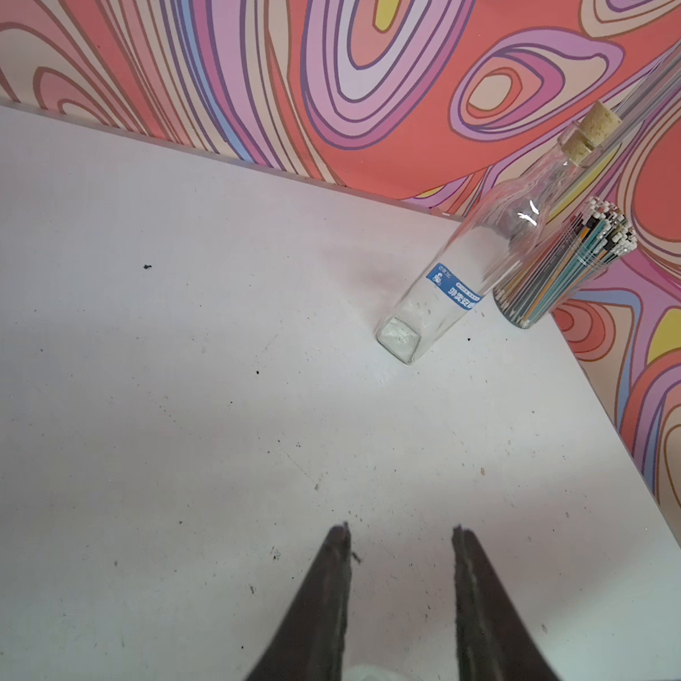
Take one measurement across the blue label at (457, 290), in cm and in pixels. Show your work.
Actual size: about 4.9 cm
Edges: (432, 269), (474, 305)
Size in the image = sqrt((474 - 432)^2 + (305 - 269)^2) = 55 px
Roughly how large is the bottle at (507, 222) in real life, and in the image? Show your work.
Actual size: about 27.2 cm
Edges: (392, 354), (608, 108)
Size in the image = sqrt((608 - 392)^2 + (354 - 108)^2) = 327 px
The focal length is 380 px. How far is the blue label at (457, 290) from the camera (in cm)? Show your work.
Distance from the camera = focal length * actual size / size in the image = 380 * 4.9 / 55 = 33.9 cm
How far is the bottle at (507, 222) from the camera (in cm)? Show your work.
Distance from the camera = focal length * actual size / size in the image = 380 * 27.2 / 327 = 31.6 cm
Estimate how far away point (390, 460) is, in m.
0.352
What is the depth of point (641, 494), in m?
0.541
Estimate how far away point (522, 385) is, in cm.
52.1
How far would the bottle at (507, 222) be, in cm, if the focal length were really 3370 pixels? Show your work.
Distance from the camera = focal length * actual size / size in the image = 3370 * 27.2 / 327 = 280.3 cm
